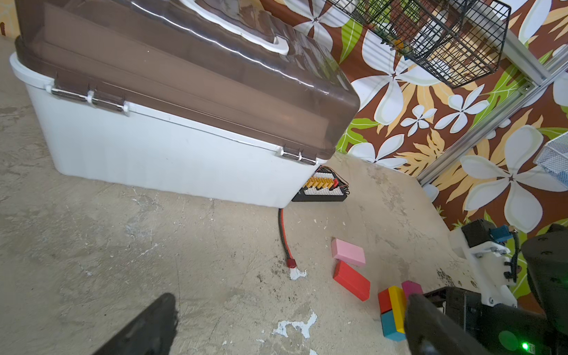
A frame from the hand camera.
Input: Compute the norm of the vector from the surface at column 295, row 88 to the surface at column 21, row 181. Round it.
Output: Around 32 centimeters.
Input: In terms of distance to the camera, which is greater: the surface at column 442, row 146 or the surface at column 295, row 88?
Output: The surface at column 442, row 146.
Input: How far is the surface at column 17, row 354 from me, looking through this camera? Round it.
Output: That's 19 centimeters.
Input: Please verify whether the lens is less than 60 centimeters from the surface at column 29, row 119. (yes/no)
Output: yes
